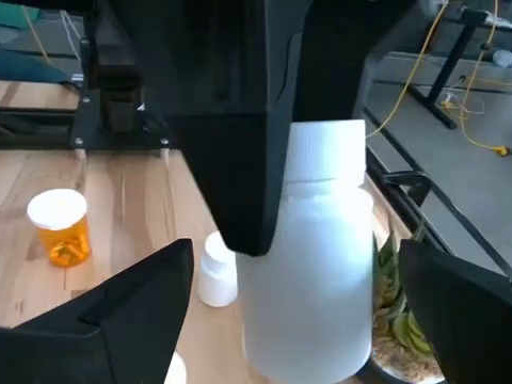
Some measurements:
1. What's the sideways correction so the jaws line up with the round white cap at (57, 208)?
About 198mm to the left.
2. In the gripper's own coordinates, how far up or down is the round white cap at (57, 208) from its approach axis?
You'd move 64mm down.
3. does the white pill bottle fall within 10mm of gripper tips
No.
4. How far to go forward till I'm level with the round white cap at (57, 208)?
Still 181mm.
